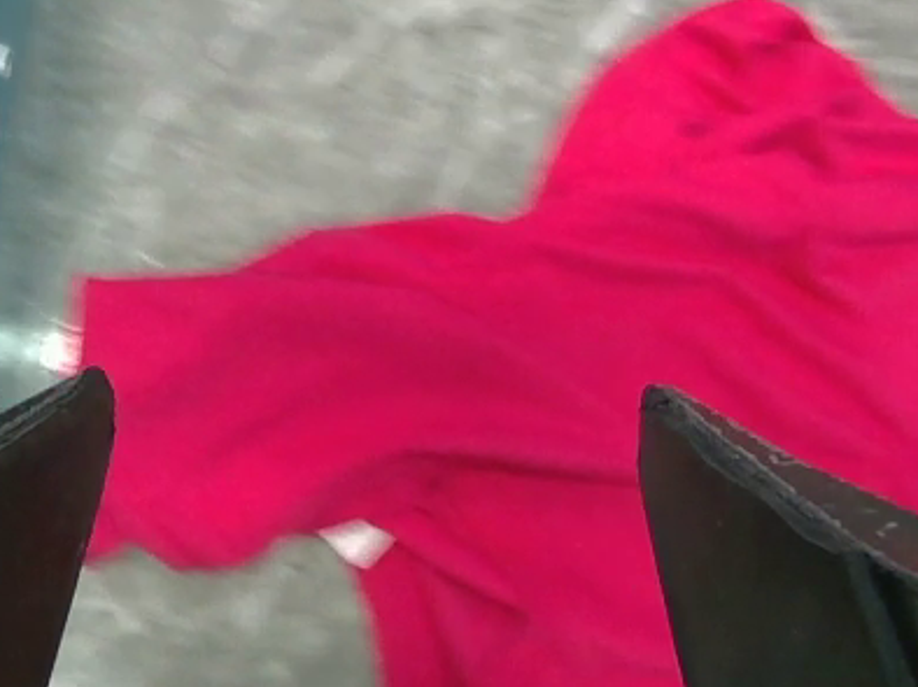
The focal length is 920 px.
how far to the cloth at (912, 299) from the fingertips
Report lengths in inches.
16.4 inches away.

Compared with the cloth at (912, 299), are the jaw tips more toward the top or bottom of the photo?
The jaw tips are nearer the bottom of the photo than the cloth at (912, 299).

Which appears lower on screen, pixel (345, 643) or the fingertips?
Pixel (345, 643) is lower in the camera image.

